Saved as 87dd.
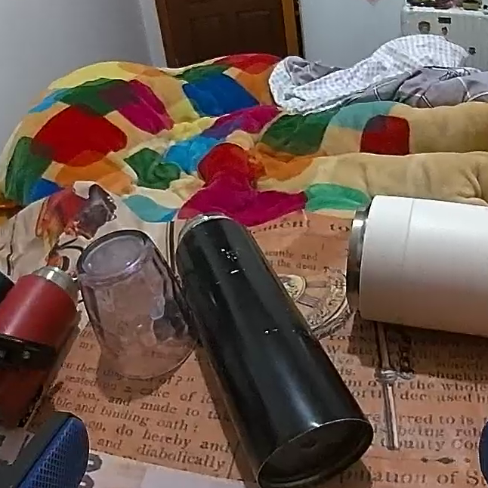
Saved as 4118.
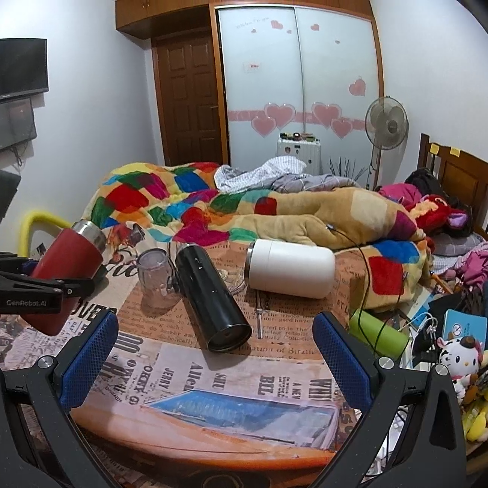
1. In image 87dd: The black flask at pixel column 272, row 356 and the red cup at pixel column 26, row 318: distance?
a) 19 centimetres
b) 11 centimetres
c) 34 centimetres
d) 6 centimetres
a)
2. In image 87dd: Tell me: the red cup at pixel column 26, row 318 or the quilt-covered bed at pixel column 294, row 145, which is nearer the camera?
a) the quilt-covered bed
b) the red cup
b)
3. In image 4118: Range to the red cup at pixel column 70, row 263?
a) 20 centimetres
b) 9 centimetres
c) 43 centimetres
a)
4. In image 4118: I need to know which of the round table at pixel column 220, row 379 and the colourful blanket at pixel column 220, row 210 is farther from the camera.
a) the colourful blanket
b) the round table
a)
